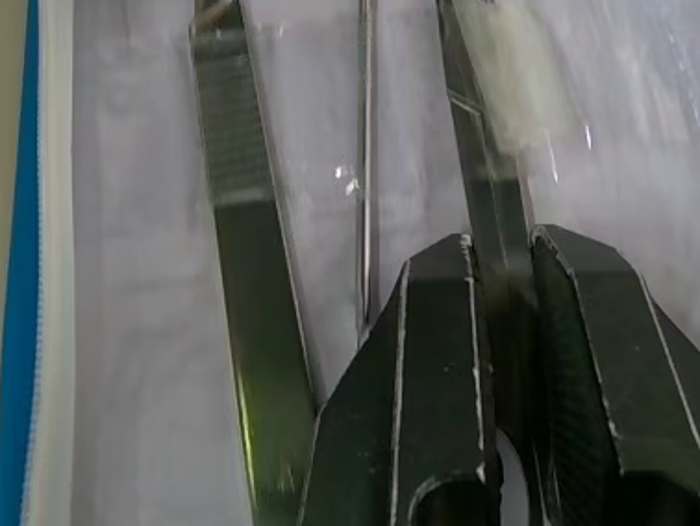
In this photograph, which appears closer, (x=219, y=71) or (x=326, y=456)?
(x=326, y=456)

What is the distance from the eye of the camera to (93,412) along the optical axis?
0.338ft

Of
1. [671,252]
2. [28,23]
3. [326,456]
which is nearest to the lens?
[326,456]

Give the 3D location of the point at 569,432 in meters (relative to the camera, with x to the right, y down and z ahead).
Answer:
(0.021, 0.016, 0.070)

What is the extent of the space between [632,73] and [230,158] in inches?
2.49

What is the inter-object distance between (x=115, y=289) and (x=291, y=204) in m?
0.03

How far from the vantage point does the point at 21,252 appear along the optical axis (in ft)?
0.38

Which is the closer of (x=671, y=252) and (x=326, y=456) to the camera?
(x=326, y=456)

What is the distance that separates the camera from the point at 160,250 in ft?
0.36

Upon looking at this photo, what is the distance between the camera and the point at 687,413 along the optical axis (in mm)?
61

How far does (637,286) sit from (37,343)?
8.2cm

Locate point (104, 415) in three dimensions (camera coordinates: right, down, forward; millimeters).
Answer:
(-33, 20, 103)

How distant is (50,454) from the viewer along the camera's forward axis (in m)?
0.10

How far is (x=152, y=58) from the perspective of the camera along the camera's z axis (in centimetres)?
11.9

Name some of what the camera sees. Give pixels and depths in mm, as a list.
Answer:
- scissors (469, 97): 110 mm

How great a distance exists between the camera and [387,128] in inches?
4.39

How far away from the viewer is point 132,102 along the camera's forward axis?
0.383 feet

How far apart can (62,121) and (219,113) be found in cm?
2.4
